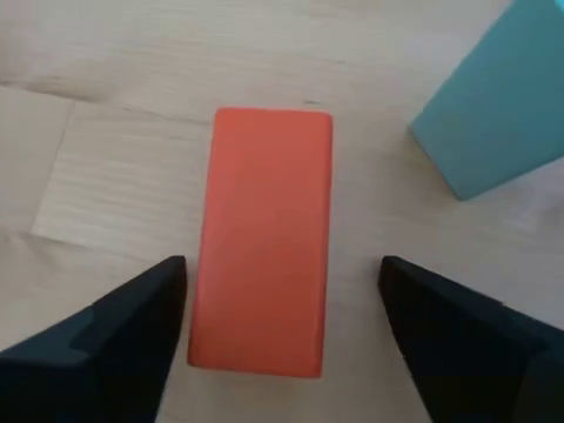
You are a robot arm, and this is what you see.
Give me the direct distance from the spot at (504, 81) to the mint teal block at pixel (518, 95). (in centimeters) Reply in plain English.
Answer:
About 0.4 cm.
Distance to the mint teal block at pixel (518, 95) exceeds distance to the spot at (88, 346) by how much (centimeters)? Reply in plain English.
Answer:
Around 2.7 cm deeper.
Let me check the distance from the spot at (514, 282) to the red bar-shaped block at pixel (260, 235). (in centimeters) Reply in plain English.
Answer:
About 8.3 cm.
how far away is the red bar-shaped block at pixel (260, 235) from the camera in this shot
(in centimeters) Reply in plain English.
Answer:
Roughly 9.3 cm from the viewpoint.
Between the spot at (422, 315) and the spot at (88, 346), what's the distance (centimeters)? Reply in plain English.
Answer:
My estimate is 6.9 cm.
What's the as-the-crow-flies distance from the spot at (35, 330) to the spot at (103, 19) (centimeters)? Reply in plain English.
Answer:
About 11.2 cm apart.
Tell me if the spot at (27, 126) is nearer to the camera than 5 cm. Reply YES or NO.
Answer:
NO.
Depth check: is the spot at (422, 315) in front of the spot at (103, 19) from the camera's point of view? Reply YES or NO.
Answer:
YES.
